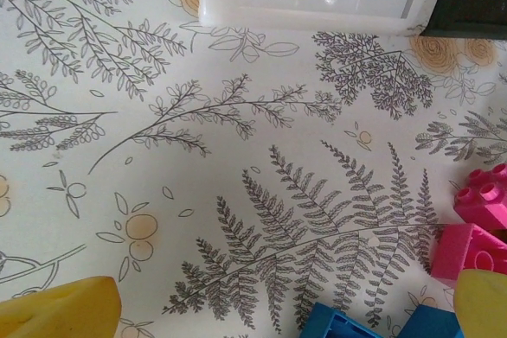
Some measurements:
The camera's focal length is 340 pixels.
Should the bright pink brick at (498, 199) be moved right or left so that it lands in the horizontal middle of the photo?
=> Left.
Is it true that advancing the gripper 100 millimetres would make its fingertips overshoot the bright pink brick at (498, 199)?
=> Yes.
